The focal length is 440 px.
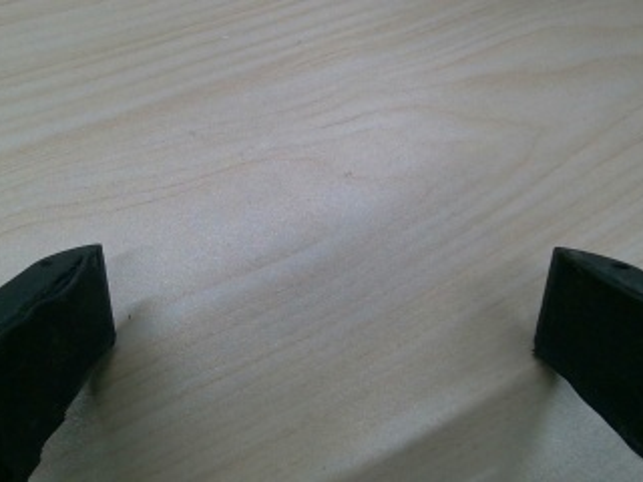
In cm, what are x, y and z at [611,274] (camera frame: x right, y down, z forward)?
(4.5, 0.5, 7.1)

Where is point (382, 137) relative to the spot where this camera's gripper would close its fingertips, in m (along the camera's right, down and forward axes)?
(0.017, -0.036, 0.009)

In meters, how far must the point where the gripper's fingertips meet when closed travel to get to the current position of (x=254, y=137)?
0.042

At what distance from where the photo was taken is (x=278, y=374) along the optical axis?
9.3cm

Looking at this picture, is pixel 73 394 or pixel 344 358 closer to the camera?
pixel 73 394

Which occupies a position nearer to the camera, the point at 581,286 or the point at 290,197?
the point at 581,286

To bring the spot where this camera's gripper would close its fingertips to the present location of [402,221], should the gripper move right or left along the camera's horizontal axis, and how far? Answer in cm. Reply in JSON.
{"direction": "right", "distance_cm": 2.0}

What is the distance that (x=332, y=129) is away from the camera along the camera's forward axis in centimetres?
12.3

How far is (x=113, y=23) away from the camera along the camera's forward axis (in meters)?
0.138

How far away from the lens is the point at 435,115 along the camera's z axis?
12.8 centimetres

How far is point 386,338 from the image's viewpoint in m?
0.098

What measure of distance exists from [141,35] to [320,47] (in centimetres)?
5.8

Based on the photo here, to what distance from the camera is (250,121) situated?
0.123 meters

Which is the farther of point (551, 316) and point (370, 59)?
point (370, 59)

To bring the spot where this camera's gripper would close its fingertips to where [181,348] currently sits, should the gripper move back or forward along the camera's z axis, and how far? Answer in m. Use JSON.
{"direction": "back", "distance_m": 0.020}

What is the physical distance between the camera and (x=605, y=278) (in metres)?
0.071

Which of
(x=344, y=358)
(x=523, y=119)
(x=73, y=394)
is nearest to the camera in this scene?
(x=73, y=394)

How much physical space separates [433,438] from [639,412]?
37 millimetres

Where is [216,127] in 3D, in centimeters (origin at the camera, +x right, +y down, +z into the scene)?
(-3.0, -3.2, 12.1)

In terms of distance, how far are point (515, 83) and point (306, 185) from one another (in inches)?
2.88

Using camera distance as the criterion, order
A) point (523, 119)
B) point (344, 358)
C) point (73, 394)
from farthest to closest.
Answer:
point (523, 119)
point (344, 358)
point (73, 394)

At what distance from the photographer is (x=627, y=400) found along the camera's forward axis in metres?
0.068

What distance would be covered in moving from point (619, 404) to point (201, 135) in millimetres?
108

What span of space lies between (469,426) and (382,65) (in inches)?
4.04

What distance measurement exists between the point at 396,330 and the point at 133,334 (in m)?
0.059

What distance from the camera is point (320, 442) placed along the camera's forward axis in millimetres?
88

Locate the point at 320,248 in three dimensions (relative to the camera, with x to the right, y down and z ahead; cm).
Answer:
(0.0, 0.2, 10.7)
